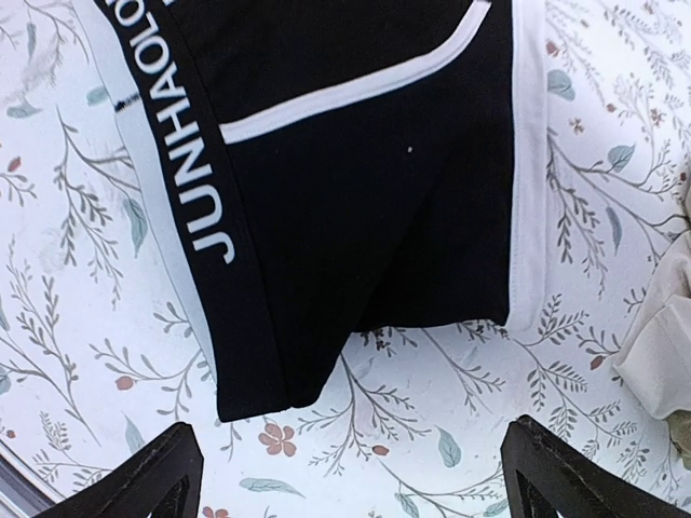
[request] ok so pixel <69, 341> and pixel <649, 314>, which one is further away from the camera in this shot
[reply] Pixel <649, 314>.
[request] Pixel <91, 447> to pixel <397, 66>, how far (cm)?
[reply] 24 cm.
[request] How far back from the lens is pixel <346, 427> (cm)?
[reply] 16 cm.
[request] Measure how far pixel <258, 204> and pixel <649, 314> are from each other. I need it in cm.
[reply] 23 cm.
